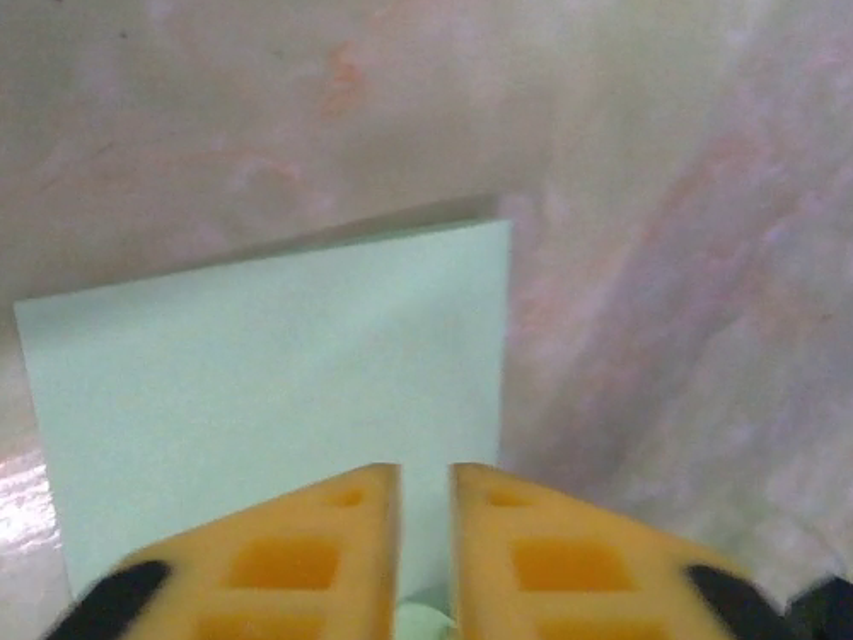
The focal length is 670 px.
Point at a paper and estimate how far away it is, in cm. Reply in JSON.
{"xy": [198, 395], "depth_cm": 12.7}
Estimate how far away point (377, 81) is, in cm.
13.3
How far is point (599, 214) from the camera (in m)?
0.180
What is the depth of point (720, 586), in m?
0.061
